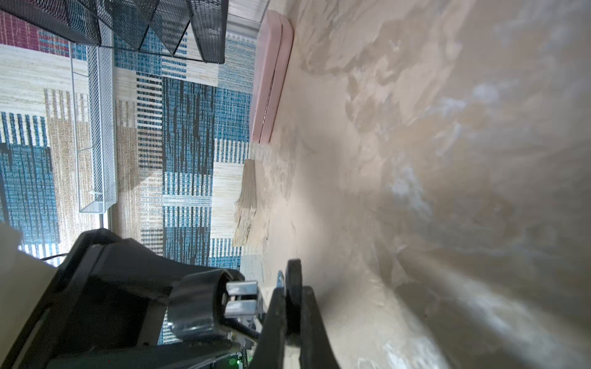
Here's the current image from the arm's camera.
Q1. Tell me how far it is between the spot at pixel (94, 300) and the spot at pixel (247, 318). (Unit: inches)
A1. 3.4 in

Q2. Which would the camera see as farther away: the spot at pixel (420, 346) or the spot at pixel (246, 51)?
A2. the spot at pixel (246, 51)

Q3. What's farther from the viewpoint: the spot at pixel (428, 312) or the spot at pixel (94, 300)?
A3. the spot at pixel (94, 300)

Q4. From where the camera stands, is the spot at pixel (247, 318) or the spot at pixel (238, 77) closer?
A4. the spot at pixel (247, 318)

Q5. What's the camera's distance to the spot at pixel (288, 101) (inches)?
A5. 10.0 in

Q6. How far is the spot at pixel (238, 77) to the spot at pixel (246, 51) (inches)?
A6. 2.9 in

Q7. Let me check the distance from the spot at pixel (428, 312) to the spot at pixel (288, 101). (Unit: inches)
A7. 9.1 in

